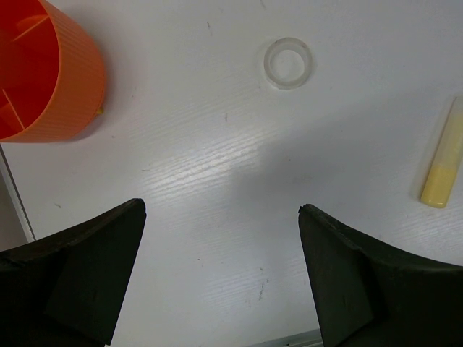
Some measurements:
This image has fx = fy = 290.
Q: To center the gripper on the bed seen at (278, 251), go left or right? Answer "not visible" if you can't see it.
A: not visible
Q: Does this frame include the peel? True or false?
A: False.
Q: If we only count the gripper's forward direction, how far is the orange cup from the fingertips? Give it in centimeters. No need to be exact. Answer "not visible" if you can't see it.
A: 15
